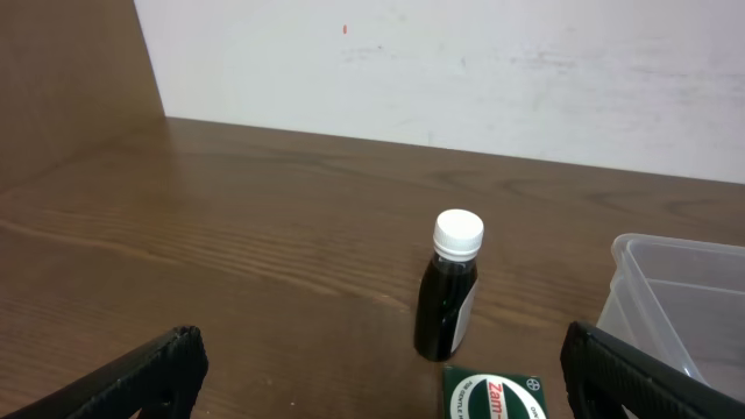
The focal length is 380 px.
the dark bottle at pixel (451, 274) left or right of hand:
right
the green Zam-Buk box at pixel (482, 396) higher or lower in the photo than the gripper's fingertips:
lower
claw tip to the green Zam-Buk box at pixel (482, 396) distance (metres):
0.17
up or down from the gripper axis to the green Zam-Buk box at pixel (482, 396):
down
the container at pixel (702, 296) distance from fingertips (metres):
0.30
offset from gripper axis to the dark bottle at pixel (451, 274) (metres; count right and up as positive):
(0.05, -0.07)
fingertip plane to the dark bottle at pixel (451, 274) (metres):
0.13
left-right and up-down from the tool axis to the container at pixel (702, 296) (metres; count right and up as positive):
(0.24, -0.10)
